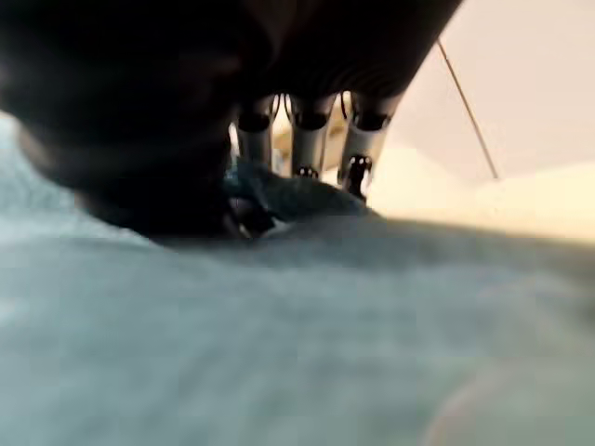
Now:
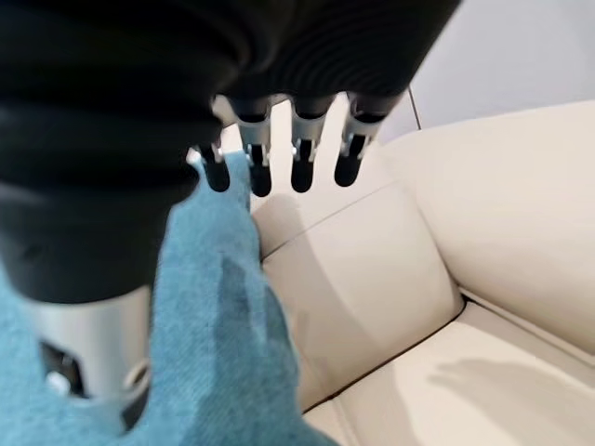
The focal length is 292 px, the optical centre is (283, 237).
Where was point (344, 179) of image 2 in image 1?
moved
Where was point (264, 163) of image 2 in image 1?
moved
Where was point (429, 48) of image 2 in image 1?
on the gripper
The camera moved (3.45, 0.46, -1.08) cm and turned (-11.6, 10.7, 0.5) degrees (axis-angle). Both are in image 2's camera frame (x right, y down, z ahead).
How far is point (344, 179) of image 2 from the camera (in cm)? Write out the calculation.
Same point in image 1: it moved, so can't triangulate
Estimated depth ≈ 16.9 cm
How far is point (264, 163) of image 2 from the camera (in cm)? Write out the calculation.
Same point in image 1: it moved, so can't triangulate
Estimated depth ≈ 16.0 cm
